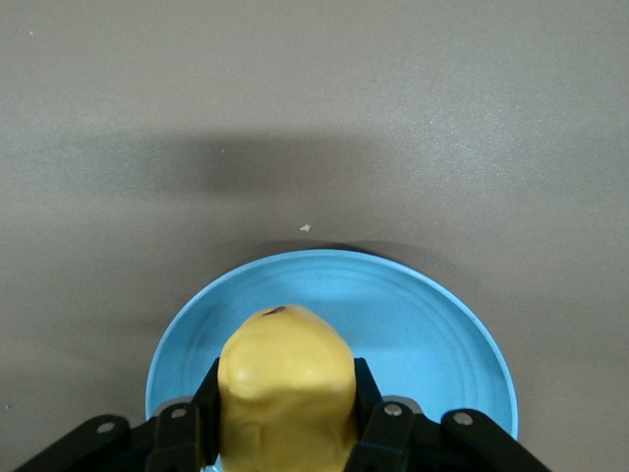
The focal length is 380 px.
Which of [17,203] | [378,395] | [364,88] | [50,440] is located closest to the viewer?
[378,395]

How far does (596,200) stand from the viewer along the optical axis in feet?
0.630

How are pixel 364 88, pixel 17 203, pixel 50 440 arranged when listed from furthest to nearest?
pixel 50 440
pixel 17 203
pixel 364 88

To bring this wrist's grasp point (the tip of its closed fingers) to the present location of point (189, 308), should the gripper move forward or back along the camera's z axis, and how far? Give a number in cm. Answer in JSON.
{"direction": "forward", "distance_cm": 2.9}

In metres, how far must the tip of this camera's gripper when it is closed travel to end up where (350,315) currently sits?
0.060

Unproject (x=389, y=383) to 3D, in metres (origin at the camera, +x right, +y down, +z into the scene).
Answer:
(0.042, 0.084, 0.220)

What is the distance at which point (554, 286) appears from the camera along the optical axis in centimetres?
20.3

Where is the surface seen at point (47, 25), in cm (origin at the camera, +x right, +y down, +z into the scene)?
(-14.1, -11.1, 19.7)

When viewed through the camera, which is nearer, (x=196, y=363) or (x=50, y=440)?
(x=196, y=363)

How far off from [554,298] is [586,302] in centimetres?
1.7

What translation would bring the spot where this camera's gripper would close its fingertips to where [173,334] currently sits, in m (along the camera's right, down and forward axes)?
(-0.065, -0.009, 0.035)

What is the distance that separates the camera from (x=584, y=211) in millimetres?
194

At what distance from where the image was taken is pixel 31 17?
19.7cm

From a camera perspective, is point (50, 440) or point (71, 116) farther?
point (50, 440)

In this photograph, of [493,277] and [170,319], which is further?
[170,319]

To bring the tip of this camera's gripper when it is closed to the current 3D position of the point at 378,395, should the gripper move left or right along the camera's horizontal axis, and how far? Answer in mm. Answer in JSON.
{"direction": "right", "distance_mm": 31}

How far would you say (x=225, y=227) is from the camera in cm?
21.1

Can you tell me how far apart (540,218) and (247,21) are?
7.10 inches

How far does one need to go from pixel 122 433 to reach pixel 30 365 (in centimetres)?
18.8

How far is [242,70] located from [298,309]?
0.412 feet

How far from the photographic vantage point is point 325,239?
0.208 m

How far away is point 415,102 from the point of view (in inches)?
7.49

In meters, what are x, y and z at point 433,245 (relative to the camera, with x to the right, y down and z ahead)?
(0.063, 0.004, 0.203)

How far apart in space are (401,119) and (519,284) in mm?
109

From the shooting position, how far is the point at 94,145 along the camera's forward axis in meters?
0.208

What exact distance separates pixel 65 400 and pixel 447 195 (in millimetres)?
268

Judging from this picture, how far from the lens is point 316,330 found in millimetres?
142
